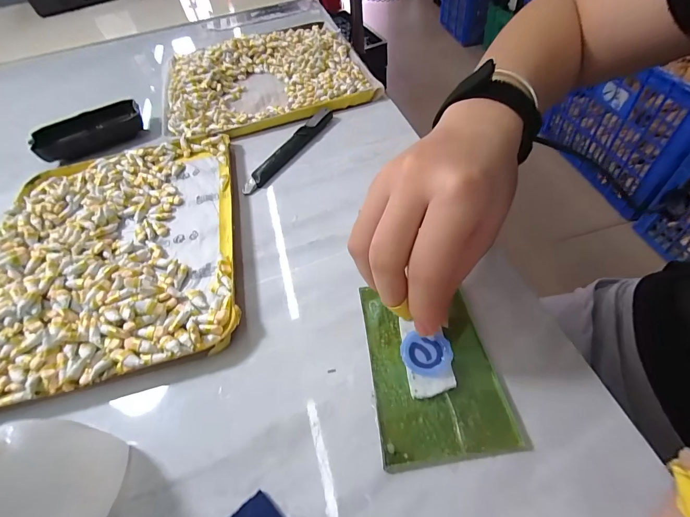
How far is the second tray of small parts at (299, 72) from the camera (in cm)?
42.6
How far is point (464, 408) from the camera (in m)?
0.197
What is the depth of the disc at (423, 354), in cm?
19.7
